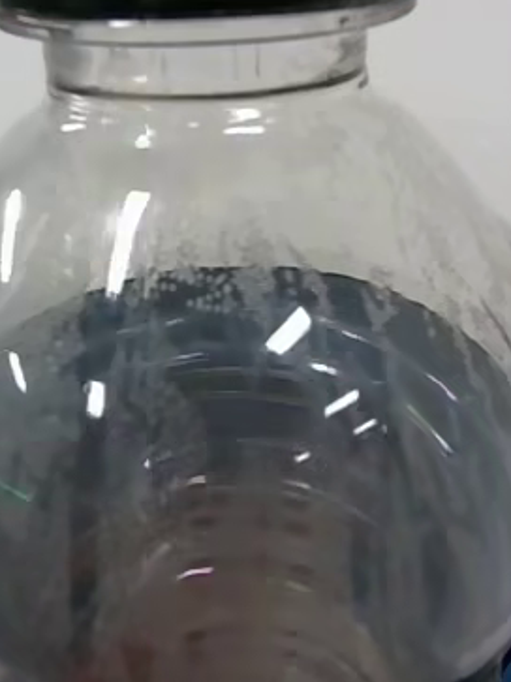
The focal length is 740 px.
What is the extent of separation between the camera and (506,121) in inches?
14.63

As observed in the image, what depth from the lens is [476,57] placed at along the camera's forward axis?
1.202 feet

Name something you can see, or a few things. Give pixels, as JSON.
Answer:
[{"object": "bottle", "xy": [218, 474]}]

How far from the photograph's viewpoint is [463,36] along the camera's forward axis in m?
0.366

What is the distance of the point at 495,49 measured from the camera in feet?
1.190
